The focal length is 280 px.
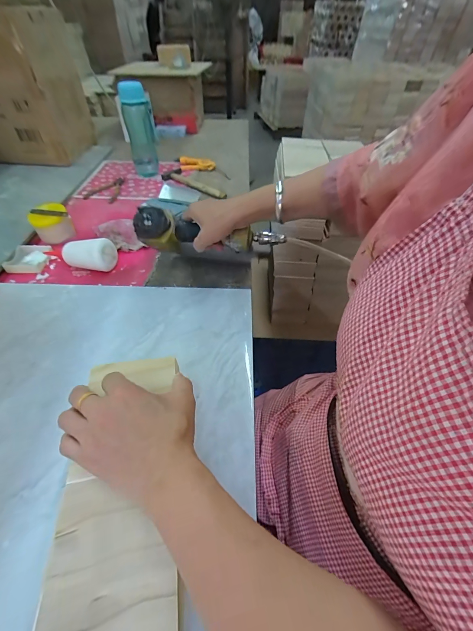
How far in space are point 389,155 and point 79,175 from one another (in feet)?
3.177

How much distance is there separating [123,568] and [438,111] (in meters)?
0.435

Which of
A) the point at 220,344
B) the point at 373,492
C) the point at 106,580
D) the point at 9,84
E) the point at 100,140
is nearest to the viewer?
the point at 373,492

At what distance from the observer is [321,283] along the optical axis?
0.722 meters

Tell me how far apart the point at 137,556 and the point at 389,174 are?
398 millimetres

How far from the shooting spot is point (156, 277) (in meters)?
0.578

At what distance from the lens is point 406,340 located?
158mm

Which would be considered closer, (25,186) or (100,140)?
(25,186)

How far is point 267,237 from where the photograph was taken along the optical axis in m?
0.482

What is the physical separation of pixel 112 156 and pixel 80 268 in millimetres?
670

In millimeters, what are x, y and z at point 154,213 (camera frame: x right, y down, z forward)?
(-133, -167, 457)

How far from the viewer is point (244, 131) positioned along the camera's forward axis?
1.289 metres

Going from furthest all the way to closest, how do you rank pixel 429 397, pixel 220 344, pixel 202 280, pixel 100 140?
pixel 100 140 → pixel 202 280 → pixel 220 344 → pixel 429 397

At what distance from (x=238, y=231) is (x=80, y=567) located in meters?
0.436

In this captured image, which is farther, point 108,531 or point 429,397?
point 108,531

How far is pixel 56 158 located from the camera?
92.4cm

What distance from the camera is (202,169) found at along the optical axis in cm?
96.0

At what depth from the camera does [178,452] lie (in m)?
0.230

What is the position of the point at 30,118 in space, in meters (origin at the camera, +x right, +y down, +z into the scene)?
(-0.610, -0.584, 0.830)

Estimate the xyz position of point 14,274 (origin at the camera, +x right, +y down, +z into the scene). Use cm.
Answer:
(-46.1, -8.5, 58.3)

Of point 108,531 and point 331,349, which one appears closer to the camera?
point 108,531

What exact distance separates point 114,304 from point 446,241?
47.2 centimetres

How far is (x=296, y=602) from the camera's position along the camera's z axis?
0.155 m
